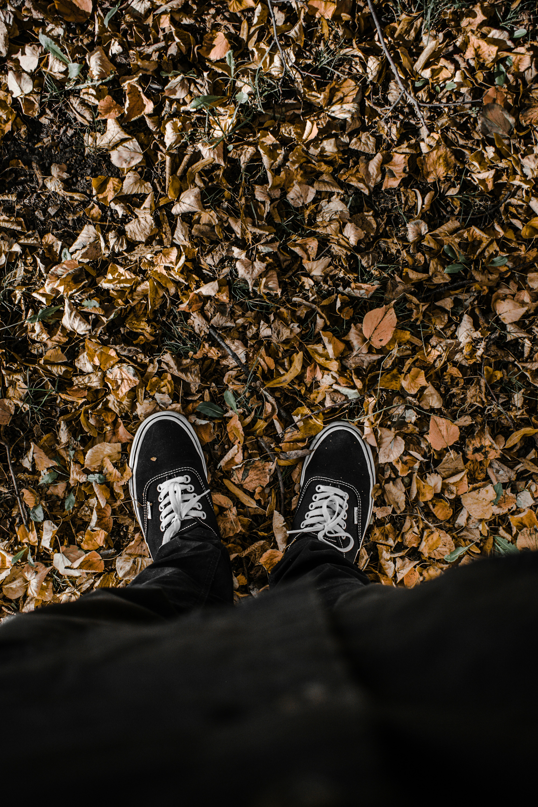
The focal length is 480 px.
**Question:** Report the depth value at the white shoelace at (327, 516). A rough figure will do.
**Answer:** about 68 cm

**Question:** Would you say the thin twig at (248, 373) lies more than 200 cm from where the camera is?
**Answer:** no

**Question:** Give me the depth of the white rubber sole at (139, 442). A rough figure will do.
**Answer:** about 68 cm

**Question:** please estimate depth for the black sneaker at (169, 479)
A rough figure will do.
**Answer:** about 69 cm

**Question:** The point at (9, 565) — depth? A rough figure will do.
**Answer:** about 66 cm

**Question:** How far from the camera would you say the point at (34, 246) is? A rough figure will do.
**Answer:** about 66 cm

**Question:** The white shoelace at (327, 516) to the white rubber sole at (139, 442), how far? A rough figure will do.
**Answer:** about 29 cm

